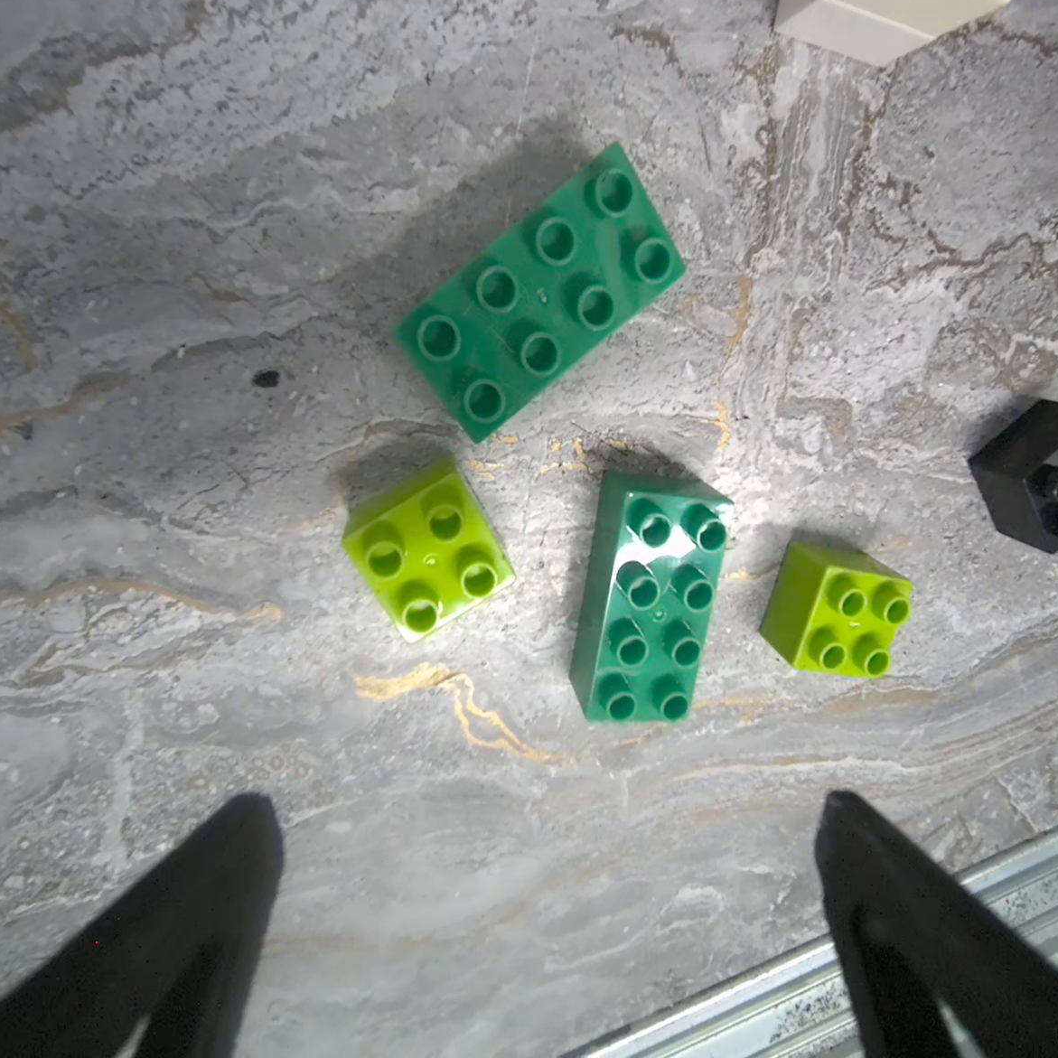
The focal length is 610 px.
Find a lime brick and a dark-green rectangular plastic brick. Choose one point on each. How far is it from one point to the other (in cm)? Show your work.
Lime brick: pixel (420, 540), depth ≈ 14.2 cm
Dark-green rectangular plastic brick: pixel (583, 265), depth ≈ 13.4 cm
Offset in the image plane ≈ 6.8 cm
Depth offset = 14.2 - 13.4 = 0.8 cm
Straight-line distance = √(offset in the image plane² + depth offset²) = √(6.8² + 0.8²) = 6.8 cm
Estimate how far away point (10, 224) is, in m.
0.125
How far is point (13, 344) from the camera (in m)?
0.131
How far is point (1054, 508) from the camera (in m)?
0.183
